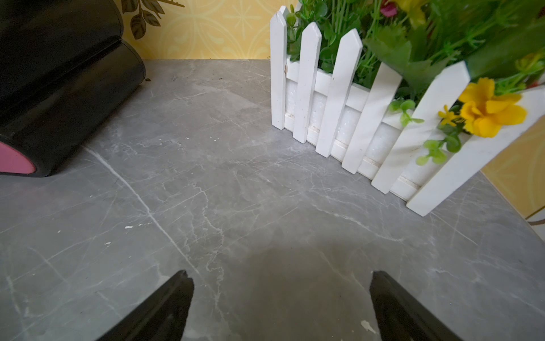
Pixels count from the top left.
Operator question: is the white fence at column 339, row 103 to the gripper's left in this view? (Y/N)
N.
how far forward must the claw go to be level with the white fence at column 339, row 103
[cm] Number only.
12.6
